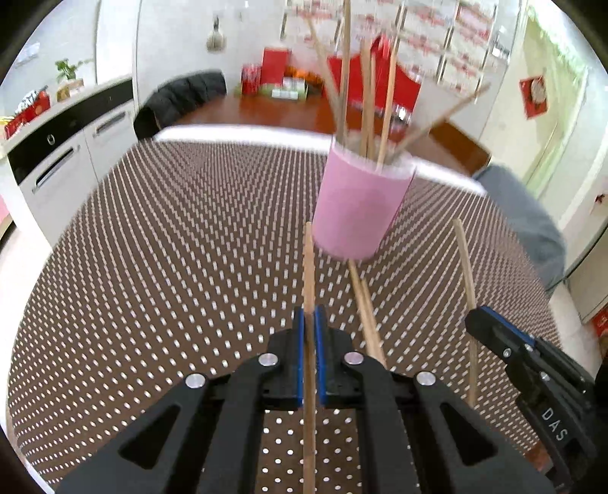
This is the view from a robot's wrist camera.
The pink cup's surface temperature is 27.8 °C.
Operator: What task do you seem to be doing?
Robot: You seem to be picking up sticks from the table and putting them in the pink cup.
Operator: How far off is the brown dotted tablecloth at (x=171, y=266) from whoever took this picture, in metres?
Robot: Approx. 0.195 m.
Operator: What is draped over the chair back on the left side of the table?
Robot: A black puffy jacket
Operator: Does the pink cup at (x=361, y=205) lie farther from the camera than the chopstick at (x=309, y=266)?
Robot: Yes.
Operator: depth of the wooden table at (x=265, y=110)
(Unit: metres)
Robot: Approx. 0.549 m.
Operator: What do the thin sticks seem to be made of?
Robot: They seem to be made of wood or bamboo.
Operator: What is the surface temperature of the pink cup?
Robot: 27.8 °C
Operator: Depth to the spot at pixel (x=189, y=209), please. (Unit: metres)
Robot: Approx. 0.247 m.
